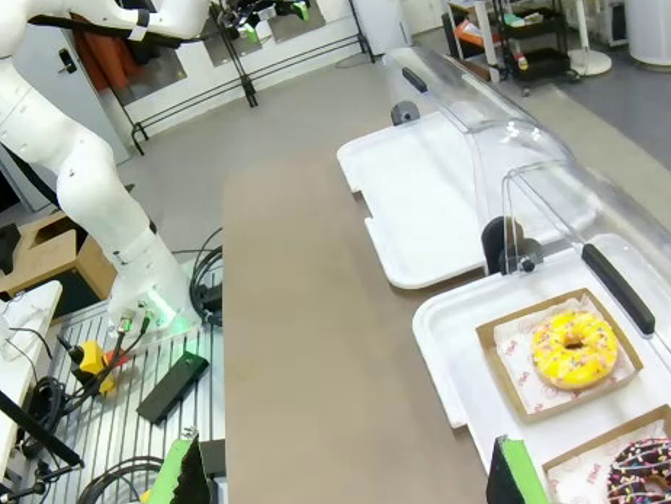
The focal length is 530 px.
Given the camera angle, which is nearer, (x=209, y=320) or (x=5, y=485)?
(x=5, y=485)

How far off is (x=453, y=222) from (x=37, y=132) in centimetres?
69.1

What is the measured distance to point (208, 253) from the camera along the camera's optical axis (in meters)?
1.197

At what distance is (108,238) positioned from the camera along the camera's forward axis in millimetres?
897

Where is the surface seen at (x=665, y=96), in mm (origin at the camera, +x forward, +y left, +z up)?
(2577, -1932, 950)

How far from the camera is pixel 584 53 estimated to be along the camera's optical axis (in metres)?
2.965

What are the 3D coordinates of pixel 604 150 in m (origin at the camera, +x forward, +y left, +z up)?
(2.316, -1.312, 0.517)

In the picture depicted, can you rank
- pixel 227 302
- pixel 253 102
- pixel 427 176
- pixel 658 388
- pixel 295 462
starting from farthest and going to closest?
pixel 253 102, pixel 427 176, pixel 227 302, pixel 295 462, pixel 658 388

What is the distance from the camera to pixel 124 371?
0.965 metres

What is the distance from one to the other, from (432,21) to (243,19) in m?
3.839

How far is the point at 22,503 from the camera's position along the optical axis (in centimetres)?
74.5

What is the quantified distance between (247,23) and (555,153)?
610 mm

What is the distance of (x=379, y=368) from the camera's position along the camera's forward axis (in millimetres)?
607

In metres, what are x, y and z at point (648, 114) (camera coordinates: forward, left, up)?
(2.486, -1.720, 0.793)

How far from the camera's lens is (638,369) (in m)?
0.463

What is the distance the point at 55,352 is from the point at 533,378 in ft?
3.455

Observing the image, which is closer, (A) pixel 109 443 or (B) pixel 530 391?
(B) pixel 530 391

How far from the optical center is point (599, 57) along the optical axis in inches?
121.40

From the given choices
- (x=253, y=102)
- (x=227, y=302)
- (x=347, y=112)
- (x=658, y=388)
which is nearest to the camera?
(x=658, y=388)

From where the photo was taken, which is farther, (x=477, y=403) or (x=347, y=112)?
(x=347, y=112)

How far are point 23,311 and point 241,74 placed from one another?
345.5 cm

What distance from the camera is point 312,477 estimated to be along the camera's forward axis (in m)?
0.520

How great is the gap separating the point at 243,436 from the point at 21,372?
2.186 ft
